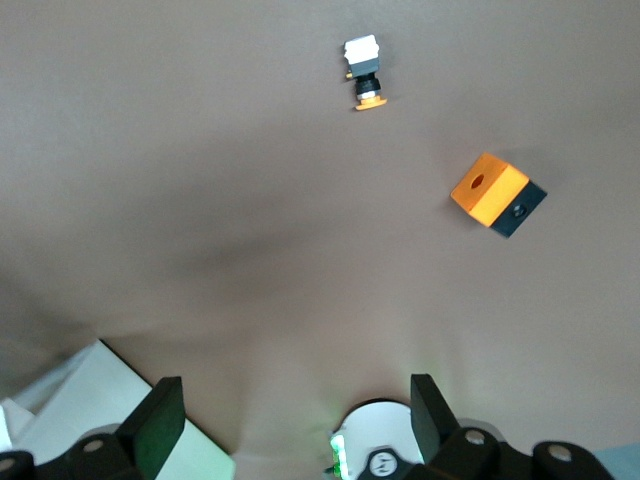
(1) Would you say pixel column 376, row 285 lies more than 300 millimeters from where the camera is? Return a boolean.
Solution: True
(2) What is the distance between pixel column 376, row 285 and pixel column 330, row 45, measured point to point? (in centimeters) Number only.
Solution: 33.5
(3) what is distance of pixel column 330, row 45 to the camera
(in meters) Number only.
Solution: 0.453
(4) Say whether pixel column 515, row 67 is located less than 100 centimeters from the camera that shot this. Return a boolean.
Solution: True
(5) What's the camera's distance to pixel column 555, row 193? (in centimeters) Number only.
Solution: 53.3
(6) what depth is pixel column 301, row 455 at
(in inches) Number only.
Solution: 29.3
